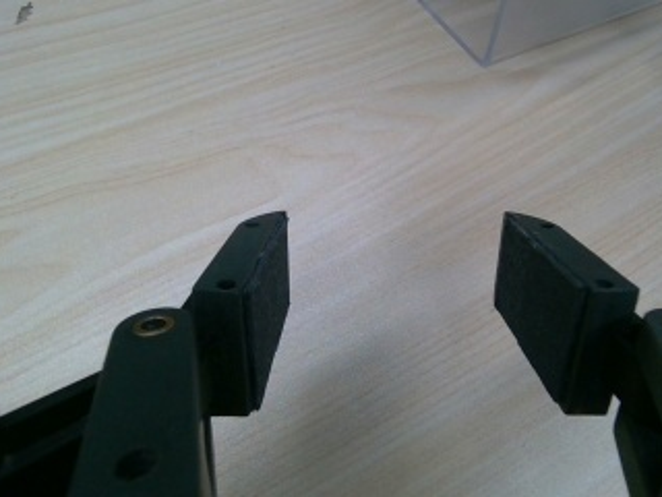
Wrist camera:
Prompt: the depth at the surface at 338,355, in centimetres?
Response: It's 13.4 centimetres away.

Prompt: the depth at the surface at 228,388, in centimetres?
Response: It's 8.1 centimetres away.

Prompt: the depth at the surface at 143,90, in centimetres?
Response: It's 19.1 centimetres away.

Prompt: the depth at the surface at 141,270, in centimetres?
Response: It's 15.0 centimetres away.

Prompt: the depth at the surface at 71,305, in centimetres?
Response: It's 14.5 centimetres away.

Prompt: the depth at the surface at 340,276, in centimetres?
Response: It's 14.6 centimetres away.

